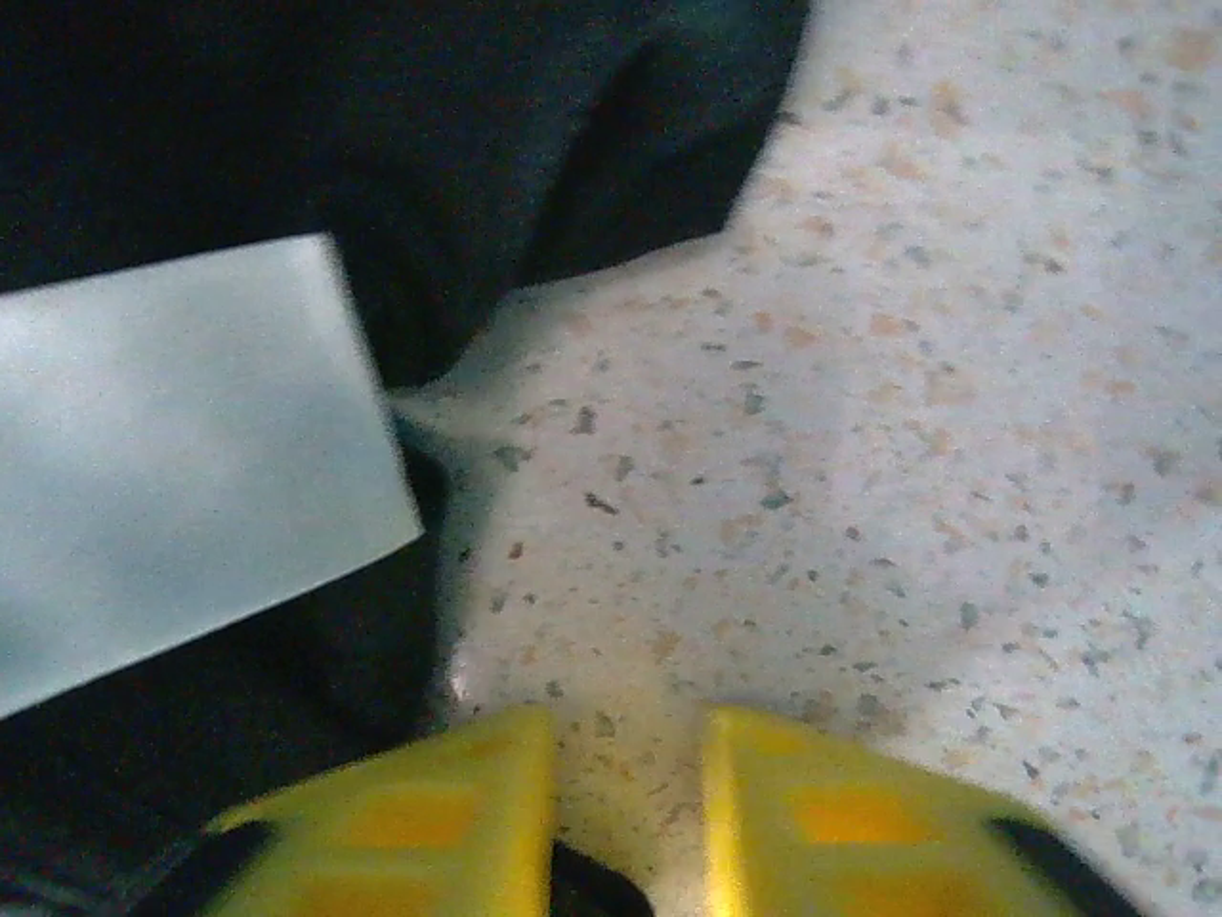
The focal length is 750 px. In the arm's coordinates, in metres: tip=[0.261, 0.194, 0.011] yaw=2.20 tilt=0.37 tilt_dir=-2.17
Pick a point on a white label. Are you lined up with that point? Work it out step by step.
White label: at (172, 459)
Where the gripper would land: (627, 736)
Offset right in the picture ~ -0.033 m
Offset up in the picture ~ 0.039 m
Picture right, in the arm's axes = (cos(yaw), sin(yaw)) = (cos(2.20), sin(2.20)) = (-0.589, 0.808)
Picture up, in the arm's axes = (-sin(yaw), cos(yaw)) = (-0.808, -0.589)
Move = offset right * picture right + offset up * picture up = -0.033 * (-0.589, 0.808) + 0.039 * (-0.808, -0.589) = (-0.012, -0.050) m
Goal = tip + move = (0.261, 0.194) + (-0.012, -0.050) = (0.249, 0.144) m
Distance to move = sqrt((-0.012)**2 + (-0.050)**2) = 0.051 m
Lined up (within 0.02 m)? 0.051 >= 0.02, so no
